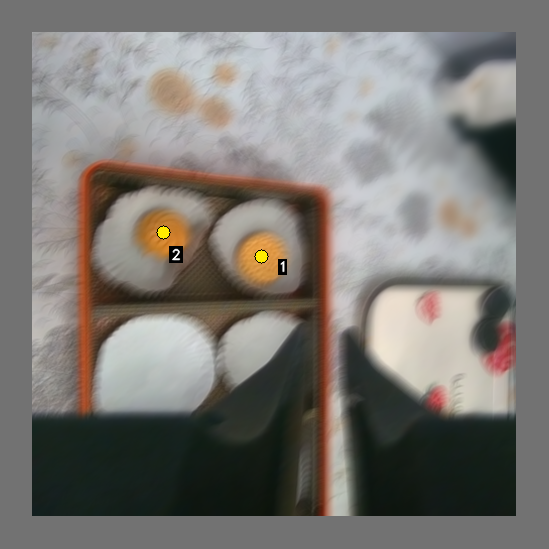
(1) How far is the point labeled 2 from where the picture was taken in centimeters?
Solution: 35.3 cm
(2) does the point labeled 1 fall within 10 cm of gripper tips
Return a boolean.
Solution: False
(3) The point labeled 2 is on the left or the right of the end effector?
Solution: Left
